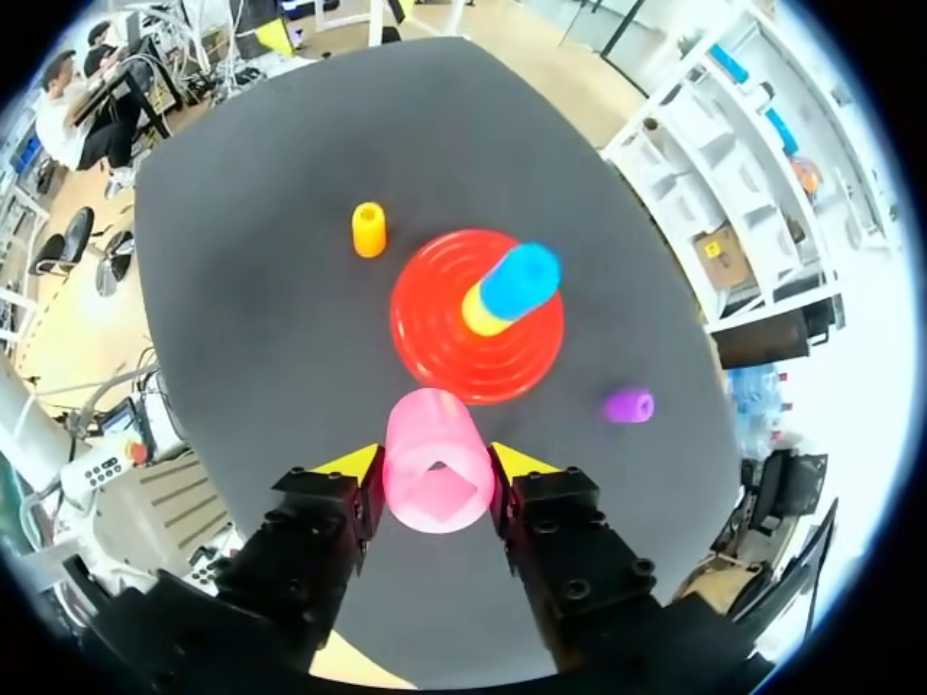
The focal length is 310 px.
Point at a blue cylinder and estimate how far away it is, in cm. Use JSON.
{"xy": [523, 281], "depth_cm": 18.3}
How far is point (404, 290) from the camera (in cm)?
27.4
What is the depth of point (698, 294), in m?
1.19
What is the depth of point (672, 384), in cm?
34.2
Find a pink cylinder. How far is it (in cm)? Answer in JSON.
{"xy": [439, 484], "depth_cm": 8.3}
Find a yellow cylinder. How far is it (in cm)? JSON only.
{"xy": [368, 220], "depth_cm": 25.6}
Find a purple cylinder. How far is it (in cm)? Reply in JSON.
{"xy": [629, 406], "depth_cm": 28.2}
